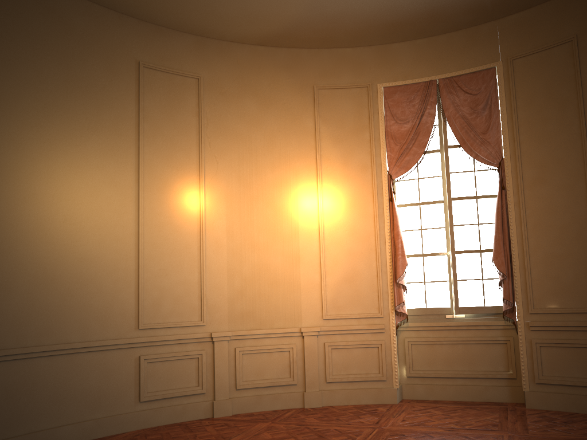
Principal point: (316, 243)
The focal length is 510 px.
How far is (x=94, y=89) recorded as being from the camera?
199 inches

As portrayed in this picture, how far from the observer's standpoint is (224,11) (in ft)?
17.6

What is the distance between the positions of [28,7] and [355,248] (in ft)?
13.1

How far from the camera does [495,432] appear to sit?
14.4 ft

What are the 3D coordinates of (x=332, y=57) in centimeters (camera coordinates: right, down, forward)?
(19, -228, 623)

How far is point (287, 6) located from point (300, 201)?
2.11 m

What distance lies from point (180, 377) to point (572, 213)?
435 cm

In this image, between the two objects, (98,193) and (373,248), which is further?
(373,248)

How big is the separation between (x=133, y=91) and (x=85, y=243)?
170 centimetres

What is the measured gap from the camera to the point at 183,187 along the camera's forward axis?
5546 millimetres

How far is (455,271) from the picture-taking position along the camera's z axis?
5.78 meters

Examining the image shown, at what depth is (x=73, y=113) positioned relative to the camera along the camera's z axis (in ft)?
15.9

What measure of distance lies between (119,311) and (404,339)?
10.5 ft

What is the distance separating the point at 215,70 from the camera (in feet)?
19.3

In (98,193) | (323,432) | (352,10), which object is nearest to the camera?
(323,432)

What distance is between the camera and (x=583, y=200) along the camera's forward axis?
16.6 ft

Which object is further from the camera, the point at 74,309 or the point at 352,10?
the point at 352,10

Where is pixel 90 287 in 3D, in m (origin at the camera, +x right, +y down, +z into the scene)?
(-2.14, 0.42, 4.81)

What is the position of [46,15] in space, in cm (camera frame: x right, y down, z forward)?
(-252, -212, 474)

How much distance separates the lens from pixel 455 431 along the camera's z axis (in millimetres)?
4454

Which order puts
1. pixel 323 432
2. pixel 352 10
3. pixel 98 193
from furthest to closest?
pixel 352 10 → pixel 98 193 → pixel 323 432

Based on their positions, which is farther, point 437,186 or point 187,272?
point 437,186

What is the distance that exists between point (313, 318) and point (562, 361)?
2.63 meters
